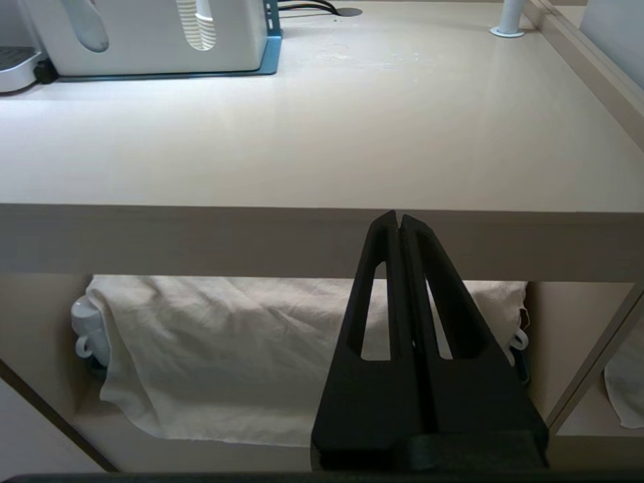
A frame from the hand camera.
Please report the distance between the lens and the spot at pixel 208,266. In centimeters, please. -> 46.4 centimeters
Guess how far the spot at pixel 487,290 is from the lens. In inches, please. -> 26.3 inches
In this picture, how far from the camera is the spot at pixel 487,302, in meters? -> 0.667 meters
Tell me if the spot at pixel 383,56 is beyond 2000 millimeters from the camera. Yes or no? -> no
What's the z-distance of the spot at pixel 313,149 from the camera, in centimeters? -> 47.1 centimeters
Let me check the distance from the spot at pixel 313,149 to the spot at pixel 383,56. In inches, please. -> 11.1 inches
